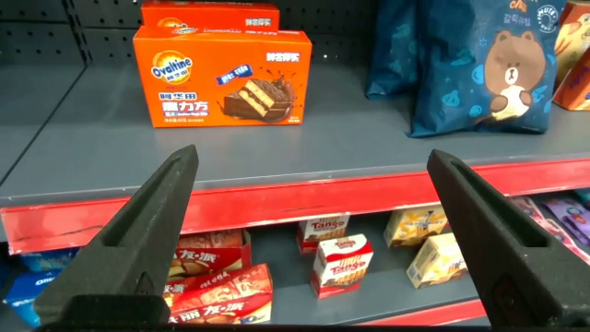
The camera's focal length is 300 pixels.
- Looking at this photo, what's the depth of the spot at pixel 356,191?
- around 32.5 cm
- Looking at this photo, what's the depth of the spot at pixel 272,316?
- around 59.6 cm
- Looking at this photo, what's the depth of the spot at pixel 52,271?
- around 51.8 cm
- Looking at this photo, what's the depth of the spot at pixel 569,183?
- around 39.5 cm
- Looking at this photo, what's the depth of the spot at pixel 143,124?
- around 35.3 cm
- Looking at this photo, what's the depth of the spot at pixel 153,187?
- around 9.5 cm
